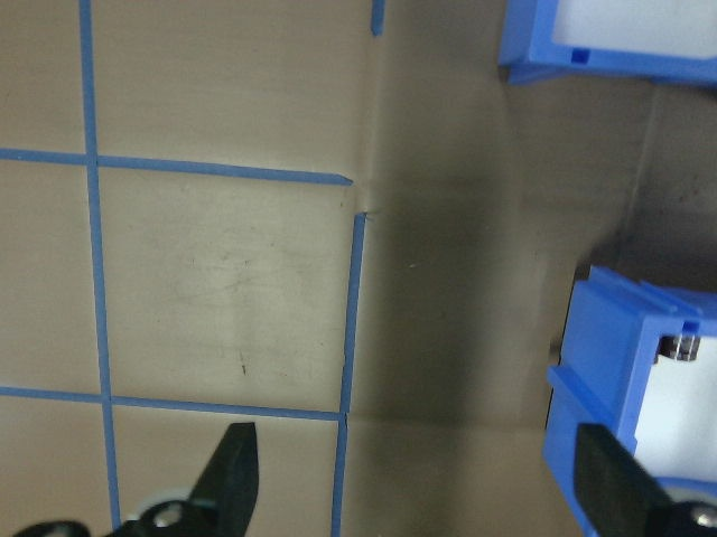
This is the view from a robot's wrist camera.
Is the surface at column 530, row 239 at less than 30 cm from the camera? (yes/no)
no
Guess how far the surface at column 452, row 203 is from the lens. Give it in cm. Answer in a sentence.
The z-distance from the camera to the surface at column 452, row 203 is 46.3 cm.
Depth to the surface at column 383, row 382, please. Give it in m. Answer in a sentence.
The distance from the camera to the surface at column 383, row 382 is 0.511 m.
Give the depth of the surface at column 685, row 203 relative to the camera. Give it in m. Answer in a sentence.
The camera sees the surface at column 685, row 203 at a depth of 0.457 m.
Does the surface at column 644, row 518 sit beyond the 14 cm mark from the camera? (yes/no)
no
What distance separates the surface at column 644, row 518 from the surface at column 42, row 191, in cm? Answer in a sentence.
The vector from the surface at column 644, row 518 to the surface at column 42, row 191 has a length of 51.8 cm.
